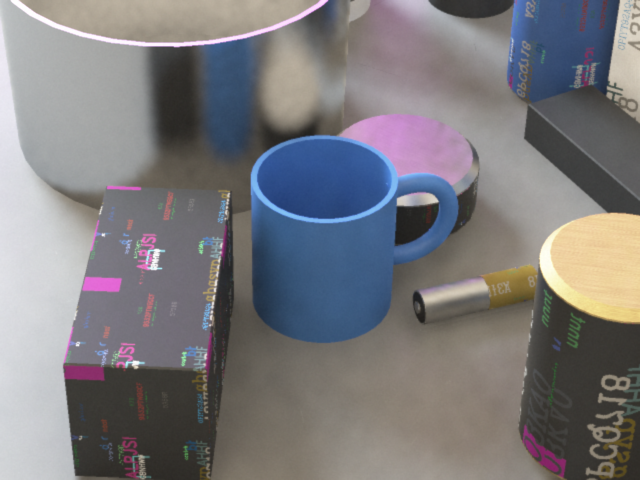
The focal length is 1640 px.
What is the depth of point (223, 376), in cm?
81.0
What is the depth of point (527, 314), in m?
0.855
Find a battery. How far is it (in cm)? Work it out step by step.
Location: (475, 294)
Endpoints: (472, 277), (480, 311)
Apparent size = √((480 − 472)² + (311 − 277)²) = 35 px
True size ≈ 1.8 cm
Depth = focal length × true size / apparent size = 1640 × 1.8 / 35 = 84.3 cm
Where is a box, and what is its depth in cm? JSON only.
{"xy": [152, 335], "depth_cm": 73.1}
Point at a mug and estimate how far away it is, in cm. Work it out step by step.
Location: (338, 256)
Endpoints: (354, 140), (354, 337)
Apparent size = 337 − 140 = 197 px
True size ≈ 10.1 cm
Depth = focal length × true size / apparent size = 1640 × 10.1 / 197 = 84.1 cm
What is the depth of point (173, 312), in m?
0.743
